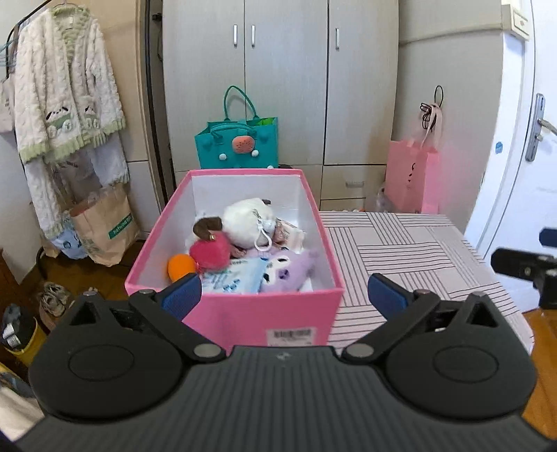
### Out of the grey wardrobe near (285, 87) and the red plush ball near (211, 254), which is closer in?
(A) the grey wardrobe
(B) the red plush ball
B

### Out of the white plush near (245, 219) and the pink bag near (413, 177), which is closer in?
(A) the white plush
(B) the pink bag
A

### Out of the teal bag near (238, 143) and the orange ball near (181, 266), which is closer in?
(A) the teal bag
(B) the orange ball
B

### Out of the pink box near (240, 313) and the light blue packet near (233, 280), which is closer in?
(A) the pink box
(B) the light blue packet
A

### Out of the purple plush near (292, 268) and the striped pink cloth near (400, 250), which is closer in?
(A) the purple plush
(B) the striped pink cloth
A

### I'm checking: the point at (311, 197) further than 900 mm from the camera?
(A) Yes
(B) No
B

